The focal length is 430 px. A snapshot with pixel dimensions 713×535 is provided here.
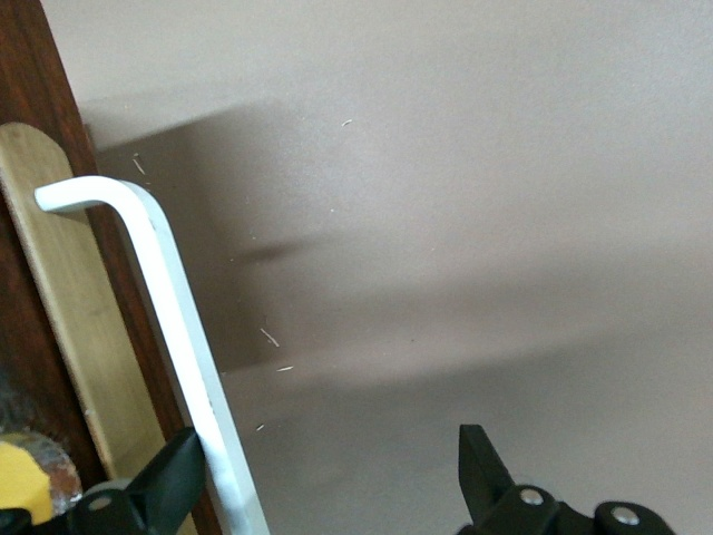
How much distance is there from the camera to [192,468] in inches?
5.47

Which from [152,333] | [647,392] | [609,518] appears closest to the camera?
[609,518]

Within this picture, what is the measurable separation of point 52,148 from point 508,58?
232 mm

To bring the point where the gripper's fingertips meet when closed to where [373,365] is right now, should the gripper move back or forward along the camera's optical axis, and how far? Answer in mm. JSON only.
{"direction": "forward", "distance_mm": 116}

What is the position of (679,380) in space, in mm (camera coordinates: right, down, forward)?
(201, 68, 270)

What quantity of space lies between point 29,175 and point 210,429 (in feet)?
0.336

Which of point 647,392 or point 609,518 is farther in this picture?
point 647,392

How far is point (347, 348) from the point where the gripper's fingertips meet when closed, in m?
0.116

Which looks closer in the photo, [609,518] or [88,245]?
[609,518]

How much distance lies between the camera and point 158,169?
0.888ft

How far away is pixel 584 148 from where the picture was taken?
0.831ft

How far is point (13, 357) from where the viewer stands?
130 millimetres

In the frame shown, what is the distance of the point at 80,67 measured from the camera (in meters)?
0.265

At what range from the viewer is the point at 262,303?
10.99 inches

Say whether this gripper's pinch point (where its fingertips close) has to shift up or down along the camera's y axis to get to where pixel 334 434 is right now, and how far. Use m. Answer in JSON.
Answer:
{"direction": "down", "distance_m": 0.046}

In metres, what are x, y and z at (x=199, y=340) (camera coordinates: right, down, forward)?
(-0.053, 0.022, 0.142)

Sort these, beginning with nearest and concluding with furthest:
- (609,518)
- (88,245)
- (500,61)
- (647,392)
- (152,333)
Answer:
(609,518)
(88,245)
(152,333)
(500,61)
(647,392)

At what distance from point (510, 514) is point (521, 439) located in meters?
0.205

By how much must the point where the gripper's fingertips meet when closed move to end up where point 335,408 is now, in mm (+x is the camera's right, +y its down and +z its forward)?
(-6, 28, 122)

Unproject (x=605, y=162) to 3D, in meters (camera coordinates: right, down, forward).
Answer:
(0.145, -0.065, 0.254)

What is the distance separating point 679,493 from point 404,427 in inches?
7.22

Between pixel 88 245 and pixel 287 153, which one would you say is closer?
pixel 88 245

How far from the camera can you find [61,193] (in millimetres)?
138

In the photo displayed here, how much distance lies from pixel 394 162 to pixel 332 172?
0.038m

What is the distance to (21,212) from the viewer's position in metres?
0.135

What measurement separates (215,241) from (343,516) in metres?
0.206

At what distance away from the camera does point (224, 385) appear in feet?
0.946
